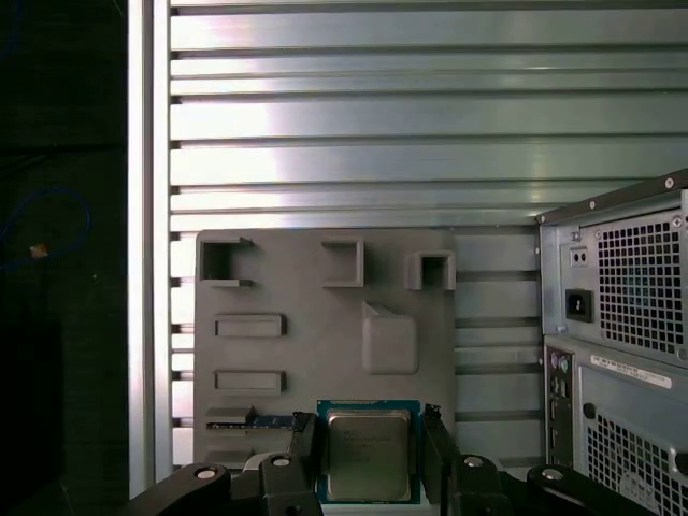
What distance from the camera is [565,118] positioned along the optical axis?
0.37 m

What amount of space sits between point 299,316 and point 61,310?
1152 mm

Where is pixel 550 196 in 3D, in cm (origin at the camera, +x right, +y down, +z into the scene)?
(18.0, -6.0, 36.6)

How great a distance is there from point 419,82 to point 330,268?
0.591ft

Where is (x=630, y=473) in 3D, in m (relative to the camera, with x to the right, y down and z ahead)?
(0.171, 0.123, 0.250)

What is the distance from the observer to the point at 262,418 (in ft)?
1.15

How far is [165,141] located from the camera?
37.0 centimetres

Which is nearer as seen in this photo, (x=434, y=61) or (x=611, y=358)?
(x=611, y=358)

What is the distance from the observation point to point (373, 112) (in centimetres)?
37.0

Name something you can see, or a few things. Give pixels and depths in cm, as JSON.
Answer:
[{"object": "slatted table", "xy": [356, 118], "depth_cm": 37.0}, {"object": "cpu", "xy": [367, 453], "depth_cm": 15.2}]

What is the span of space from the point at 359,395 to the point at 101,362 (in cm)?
111.3

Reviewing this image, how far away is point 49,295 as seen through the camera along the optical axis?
3.981ft

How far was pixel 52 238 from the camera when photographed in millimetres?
1220

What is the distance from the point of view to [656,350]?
0.798 ft

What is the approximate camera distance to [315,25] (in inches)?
14.66

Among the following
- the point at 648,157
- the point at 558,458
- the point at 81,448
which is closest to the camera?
the point at 558,458

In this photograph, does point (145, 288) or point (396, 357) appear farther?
point (145, 288)

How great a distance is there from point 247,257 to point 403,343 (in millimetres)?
188
